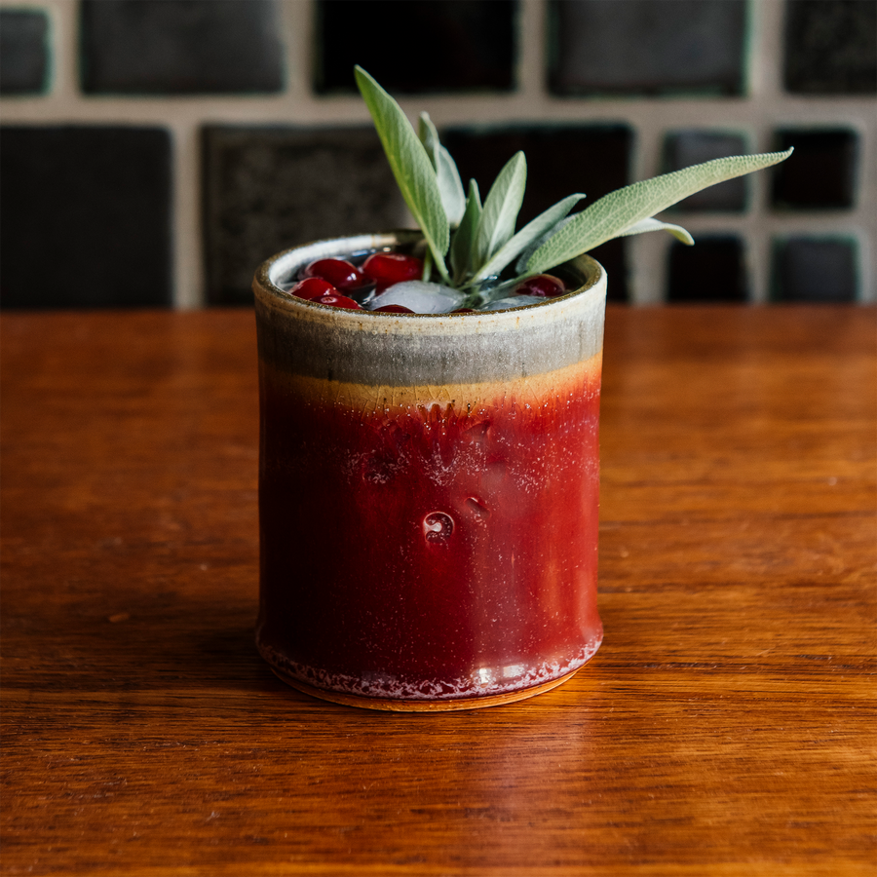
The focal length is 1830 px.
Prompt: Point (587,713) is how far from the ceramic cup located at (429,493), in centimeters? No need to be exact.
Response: 7 cm

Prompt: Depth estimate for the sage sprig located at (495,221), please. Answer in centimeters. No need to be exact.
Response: 46 cm

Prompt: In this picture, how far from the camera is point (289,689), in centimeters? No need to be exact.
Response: 45 cm

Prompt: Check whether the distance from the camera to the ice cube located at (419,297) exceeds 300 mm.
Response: yes

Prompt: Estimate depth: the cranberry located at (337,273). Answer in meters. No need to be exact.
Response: 0.45 m

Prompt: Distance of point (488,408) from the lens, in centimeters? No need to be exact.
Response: 42 cm

